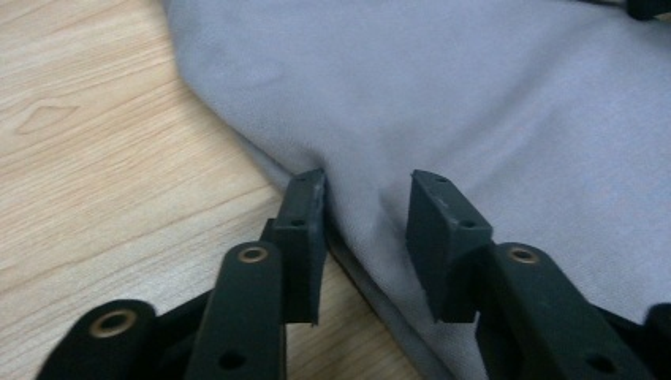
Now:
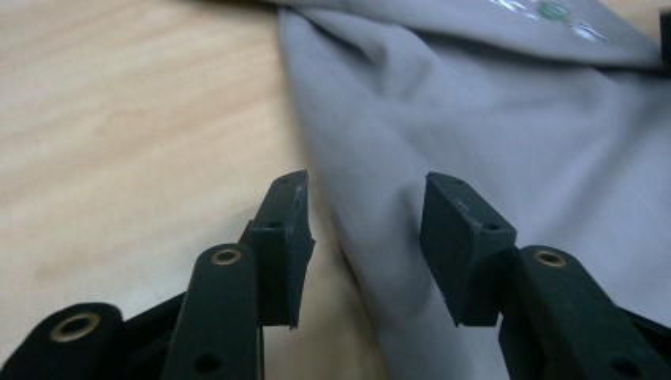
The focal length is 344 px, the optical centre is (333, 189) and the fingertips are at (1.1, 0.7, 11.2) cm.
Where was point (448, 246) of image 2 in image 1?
[431, 245]
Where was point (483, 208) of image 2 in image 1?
[462, 205]
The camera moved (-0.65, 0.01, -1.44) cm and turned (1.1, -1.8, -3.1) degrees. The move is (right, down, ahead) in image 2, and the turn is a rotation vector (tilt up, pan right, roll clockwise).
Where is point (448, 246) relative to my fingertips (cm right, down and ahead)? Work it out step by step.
Same point in image 1: (431, 245)
Lens distortion: small
With the camera's turn undone = (431, 245) rotated by (-1.1, 1.8, 3.1) degrees = (440, 258)
Shift in y = 258 - 246 = 12 px
Pixels from centre = 258 - 189 = 69 px
Depth = (focal length * move down - pixels from centre * move ahead) / shift = (344 * 0.01 - 69 * (-1.44)) / 12 = (3.44 - (-99.36)) / 12 = 102.8 / 12 = 8.6 cm
Right of the camera = (x - centre x) * depth / focal length = (448 - 333) * 8.6 / 344 = 2.9 cm
Down from the camera = (y - centre y) * depth / focal length = (246 - 189) * 8.6 / 344 = 1.4 cm
From the fingertips = (right, down, depth) - fingertips = (2.9, 1.4, 8.6) - (1.1, 0.7, 11.2) = (1.8, 0.7, -2.6) cm
Would closing now pinch that exact spot? maybe
